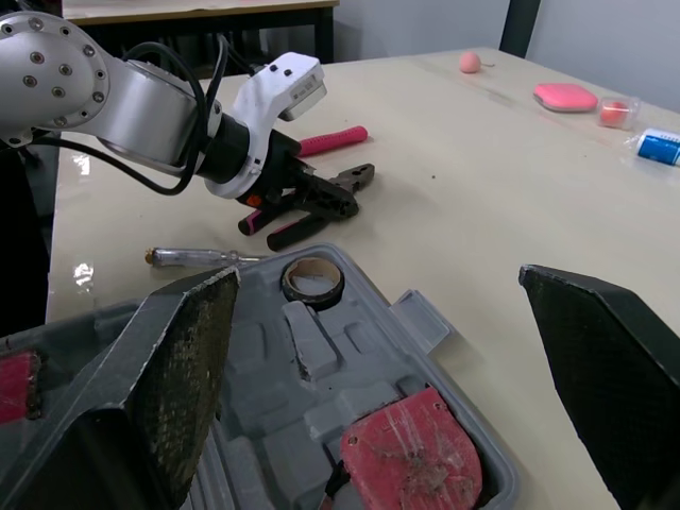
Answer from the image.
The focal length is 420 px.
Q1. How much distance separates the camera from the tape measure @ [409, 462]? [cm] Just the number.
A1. 19.2

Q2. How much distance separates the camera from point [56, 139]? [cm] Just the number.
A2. 26.1

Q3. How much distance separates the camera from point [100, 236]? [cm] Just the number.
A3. 34.5

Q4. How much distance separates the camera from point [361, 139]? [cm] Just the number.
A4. 49.6

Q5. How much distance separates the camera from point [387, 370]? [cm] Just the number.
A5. 23.9

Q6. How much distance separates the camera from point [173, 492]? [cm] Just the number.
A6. 6.5

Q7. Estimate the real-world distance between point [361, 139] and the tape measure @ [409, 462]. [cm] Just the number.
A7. 38.3

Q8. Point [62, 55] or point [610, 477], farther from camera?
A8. point [62, 55]

